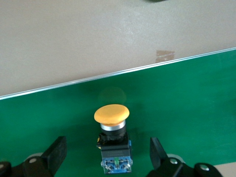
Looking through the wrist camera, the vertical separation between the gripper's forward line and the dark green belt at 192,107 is 3.6 centimeters up.
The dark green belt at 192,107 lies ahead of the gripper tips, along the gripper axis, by 1.2 centimeters.
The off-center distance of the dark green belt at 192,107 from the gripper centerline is 10.0 centimeters right.
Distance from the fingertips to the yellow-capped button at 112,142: 1.1 centimeters.
